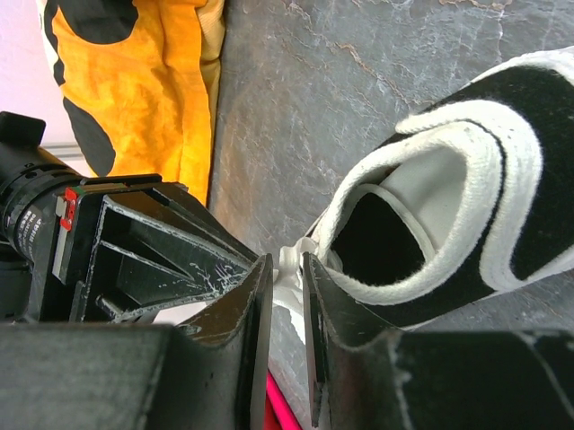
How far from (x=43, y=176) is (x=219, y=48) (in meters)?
0.27

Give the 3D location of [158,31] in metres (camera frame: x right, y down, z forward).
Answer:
(-0.136, -0.194, 0.372)

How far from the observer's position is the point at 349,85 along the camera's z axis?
0.24 m

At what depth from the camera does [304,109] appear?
0.952ft

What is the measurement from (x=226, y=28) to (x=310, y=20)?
168mm

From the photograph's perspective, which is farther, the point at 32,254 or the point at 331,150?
the point at 331,150

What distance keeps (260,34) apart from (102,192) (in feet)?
0.80

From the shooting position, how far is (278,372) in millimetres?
410

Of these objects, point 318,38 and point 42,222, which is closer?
point 42,222

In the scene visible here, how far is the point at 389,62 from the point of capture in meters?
0.21

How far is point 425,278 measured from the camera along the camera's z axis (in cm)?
10.8

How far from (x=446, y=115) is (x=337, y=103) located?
166 mm

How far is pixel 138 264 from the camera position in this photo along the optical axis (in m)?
0.18

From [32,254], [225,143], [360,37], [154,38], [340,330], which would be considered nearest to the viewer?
[340,330]

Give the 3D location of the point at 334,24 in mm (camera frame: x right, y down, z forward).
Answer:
(33, -133, 244)

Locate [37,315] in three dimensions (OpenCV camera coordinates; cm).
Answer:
(-13.0, 5.2, 18.2)

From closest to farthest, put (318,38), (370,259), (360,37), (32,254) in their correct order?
(370,259) → (32,254) → (360,37) → (318,38)

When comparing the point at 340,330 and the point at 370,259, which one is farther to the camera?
the point at 370,259

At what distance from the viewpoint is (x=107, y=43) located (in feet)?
1.23

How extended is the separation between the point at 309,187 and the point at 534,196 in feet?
0.73

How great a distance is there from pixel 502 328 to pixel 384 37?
173mm

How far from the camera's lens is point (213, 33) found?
1.282ft

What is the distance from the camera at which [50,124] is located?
2.358 feet
